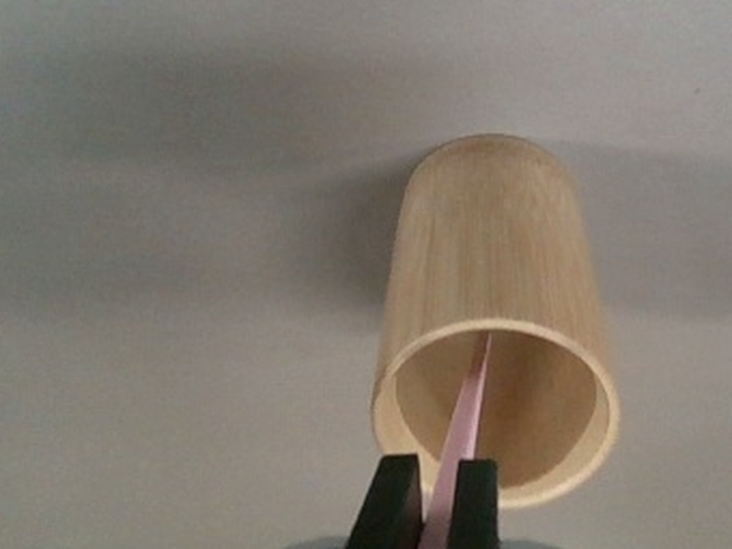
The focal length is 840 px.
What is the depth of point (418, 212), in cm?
31.9
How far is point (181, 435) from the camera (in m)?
0.44
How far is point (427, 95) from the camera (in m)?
0.34
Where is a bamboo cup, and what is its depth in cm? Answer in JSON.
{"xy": [494, 257], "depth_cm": 26.8}
